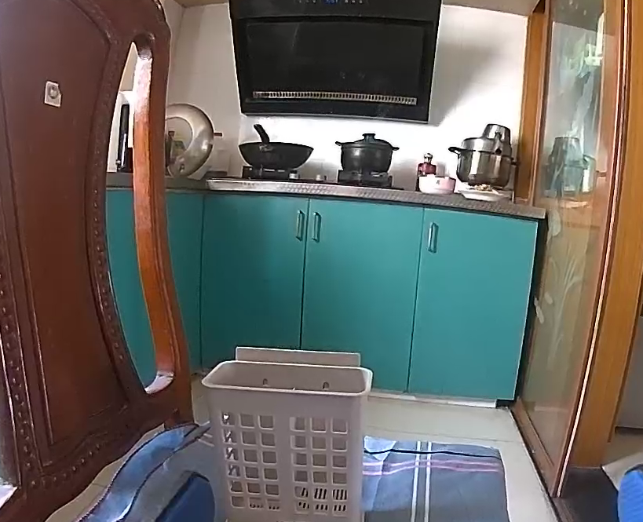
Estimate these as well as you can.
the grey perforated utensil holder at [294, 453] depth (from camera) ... 0.39 m.
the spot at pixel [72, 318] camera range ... 0.41 m.
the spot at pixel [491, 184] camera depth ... 1.95 m.
